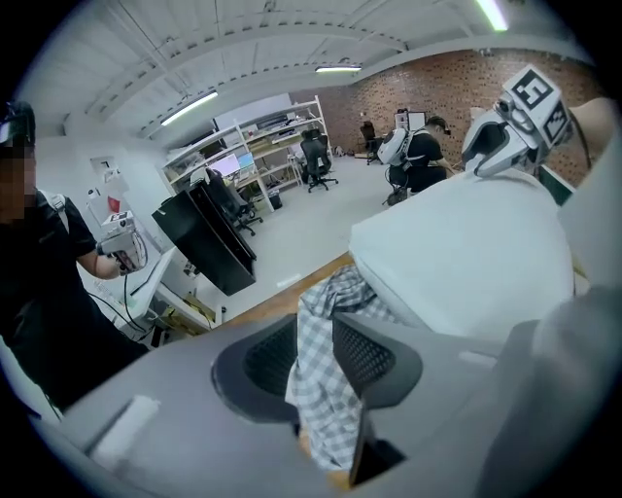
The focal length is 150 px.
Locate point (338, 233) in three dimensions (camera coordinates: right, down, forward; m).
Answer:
(0.308, -0.111, 1.609)

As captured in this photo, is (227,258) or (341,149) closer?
(227,258)

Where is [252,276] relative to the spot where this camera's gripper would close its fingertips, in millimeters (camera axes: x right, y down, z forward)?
(-569, 262, 1231)

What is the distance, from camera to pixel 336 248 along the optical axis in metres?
1.45

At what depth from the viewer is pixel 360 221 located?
1.68 m

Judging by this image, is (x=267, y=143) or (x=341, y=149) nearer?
(x=267, y=143)

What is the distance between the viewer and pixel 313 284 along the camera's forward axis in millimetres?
342

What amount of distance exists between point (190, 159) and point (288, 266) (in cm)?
361.9

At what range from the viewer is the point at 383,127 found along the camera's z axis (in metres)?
3.13

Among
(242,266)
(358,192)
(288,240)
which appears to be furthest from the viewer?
(358,192)

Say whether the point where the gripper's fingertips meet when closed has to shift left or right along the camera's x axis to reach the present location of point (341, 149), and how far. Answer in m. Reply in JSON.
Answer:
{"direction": "right", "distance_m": 1.126}

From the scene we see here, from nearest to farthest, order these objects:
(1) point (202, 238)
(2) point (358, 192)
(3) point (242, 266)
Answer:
(1) point (202, 238) → (3) point (242, 266) → (2) point (358, 192)

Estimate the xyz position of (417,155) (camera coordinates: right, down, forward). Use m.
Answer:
(0.964, -0.804, 1.041)

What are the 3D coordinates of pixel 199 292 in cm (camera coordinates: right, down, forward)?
(-132.5, 57.9, 147.0)

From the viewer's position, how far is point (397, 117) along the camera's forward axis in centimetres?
246.9

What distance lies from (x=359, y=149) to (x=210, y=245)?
16.809ft

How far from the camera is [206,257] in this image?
105.2 centimetres

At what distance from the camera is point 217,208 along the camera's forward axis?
1.24 metres

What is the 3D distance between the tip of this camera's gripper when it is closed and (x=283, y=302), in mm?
242

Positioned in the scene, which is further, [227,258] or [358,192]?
[358,192]

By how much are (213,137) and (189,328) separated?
11.145 feet

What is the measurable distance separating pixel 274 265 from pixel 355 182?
2141 millimetres

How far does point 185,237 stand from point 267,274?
80.7cm

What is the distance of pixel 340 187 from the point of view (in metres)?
2.58

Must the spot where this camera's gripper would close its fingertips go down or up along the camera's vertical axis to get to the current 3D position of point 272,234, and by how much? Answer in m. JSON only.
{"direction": "up", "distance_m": 0.175}

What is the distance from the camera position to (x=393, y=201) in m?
1.65

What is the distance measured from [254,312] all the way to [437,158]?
1.71 metres
